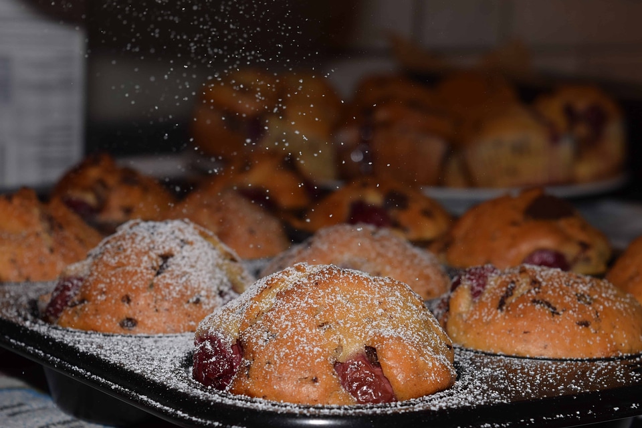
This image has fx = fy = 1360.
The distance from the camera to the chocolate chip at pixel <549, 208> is 563 mm.
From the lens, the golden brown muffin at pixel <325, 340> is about 389 mm away.
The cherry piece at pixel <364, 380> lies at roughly 387 mm from the camera.
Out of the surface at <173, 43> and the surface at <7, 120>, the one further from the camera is the surface at <7, 120>.
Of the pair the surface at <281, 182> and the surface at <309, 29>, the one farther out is the surface at <281, 182>.
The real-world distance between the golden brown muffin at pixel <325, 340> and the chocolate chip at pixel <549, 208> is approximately 201 mm.
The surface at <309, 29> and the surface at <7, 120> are 343 mm apart.
